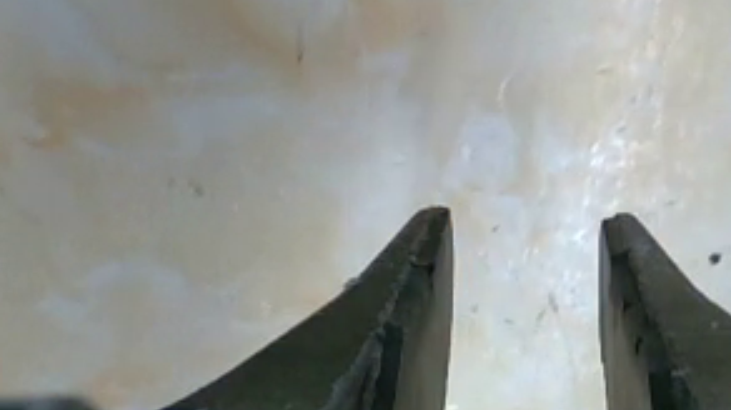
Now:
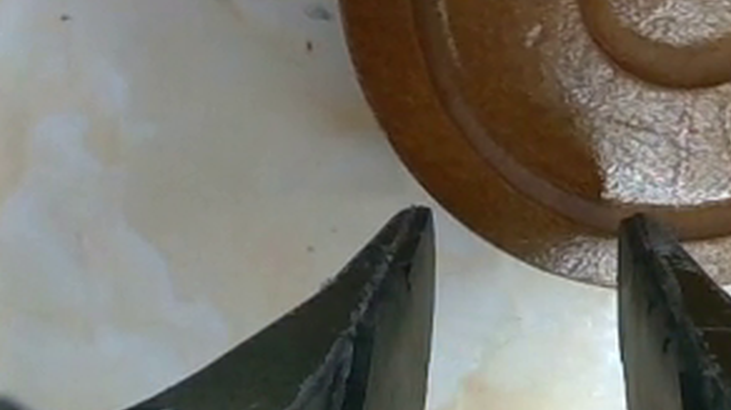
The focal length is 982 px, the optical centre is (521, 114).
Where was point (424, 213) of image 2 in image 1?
on the gripper
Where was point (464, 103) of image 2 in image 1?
out of view
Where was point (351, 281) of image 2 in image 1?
on the gripper
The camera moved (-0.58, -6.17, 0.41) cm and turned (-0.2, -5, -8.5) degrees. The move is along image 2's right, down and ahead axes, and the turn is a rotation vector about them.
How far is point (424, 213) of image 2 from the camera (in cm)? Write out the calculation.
In image 1: it moves with the camera, so can't triangulate
Estimated depth ~ 14.8 cm
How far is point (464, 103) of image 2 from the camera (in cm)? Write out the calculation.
In image 1: out of view, so can't triangulate
Estimated depth ~ 14.8 cm
